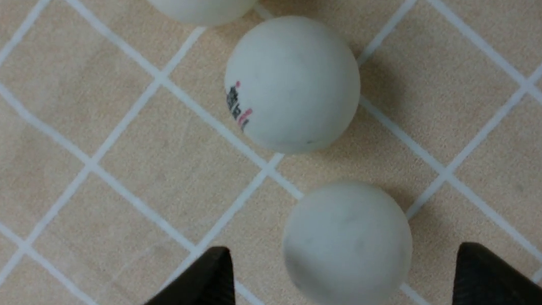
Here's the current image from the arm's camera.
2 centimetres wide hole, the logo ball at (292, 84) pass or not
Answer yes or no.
No.
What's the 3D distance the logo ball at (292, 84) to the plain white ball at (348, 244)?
4.6 centimetres.
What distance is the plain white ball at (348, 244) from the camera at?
12.8 centimetres.
